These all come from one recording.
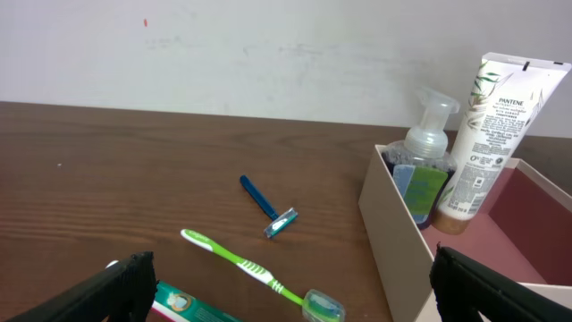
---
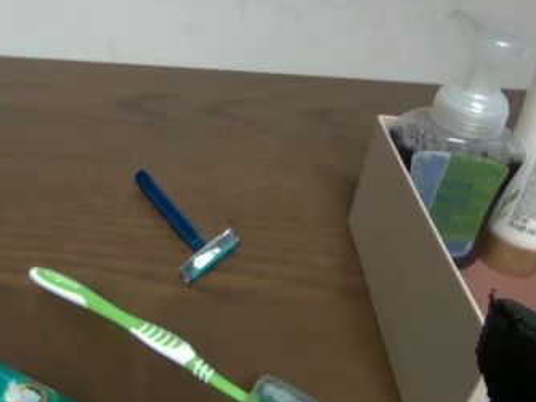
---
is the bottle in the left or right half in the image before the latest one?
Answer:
right
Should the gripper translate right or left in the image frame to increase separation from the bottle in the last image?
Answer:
left
